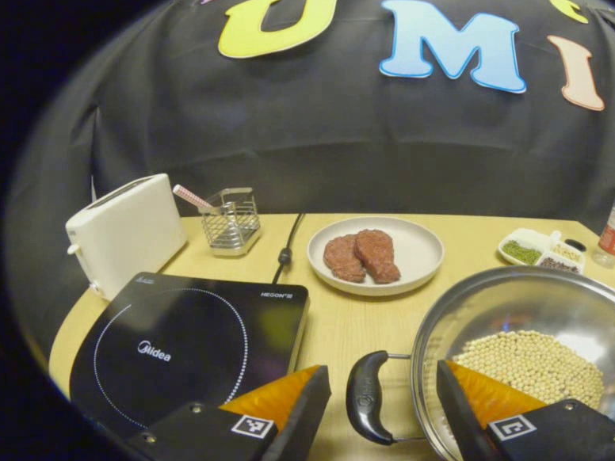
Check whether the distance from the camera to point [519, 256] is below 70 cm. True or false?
true

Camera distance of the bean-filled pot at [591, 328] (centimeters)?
It's roughly 12.0 cm from the lens.

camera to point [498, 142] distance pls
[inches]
I'd say 17.3 in.

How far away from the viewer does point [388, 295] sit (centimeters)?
The depth is 31.4 cm.

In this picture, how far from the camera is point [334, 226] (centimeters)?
Looks like 46.8 cm.

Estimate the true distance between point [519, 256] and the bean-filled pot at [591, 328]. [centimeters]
The distance is about 20.8 cm.

